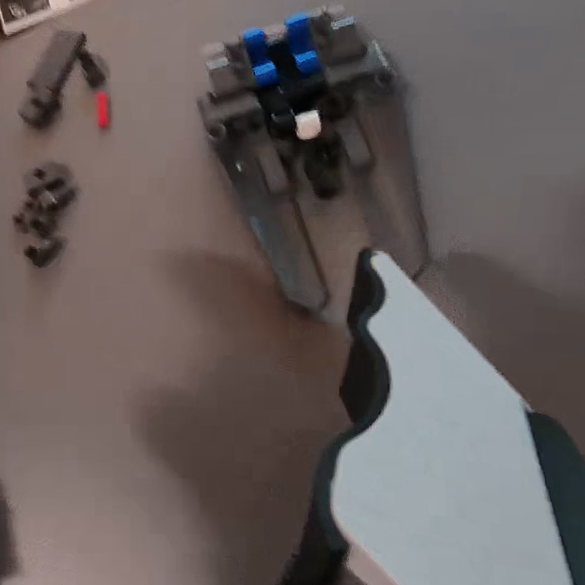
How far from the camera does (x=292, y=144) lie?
243mm

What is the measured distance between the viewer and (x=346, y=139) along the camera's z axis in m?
0.243

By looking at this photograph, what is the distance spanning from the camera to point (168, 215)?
24.4 cm

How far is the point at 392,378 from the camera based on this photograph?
0.098m

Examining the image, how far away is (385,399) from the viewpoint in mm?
94

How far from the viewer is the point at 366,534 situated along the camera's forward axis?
73mm

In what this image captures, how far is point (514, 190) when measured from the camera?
246 mm

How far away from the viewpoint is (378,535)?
7.3 cm
